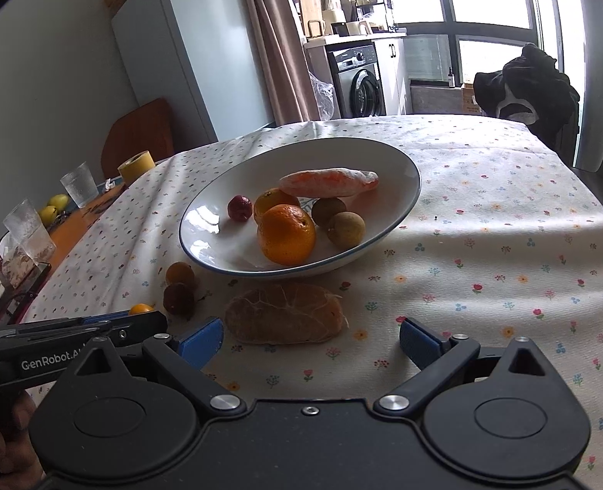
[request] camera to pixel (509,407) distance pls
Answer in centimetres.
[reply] ~4.3 centimetres.
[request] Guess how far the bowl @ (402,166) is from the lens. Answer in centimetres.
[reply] ~22.6 centimetres.
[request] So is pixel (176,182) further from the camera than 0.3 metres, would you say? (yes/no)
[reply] Yes.
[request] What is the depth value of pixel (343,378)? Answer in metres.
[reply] ~0.138 metres.
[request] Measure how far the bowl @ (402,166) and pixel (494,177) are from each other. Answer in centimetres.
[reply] ~11.2 centimetres.
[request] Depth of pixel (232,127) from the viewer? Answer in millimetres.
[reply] ~1034 millimetres.
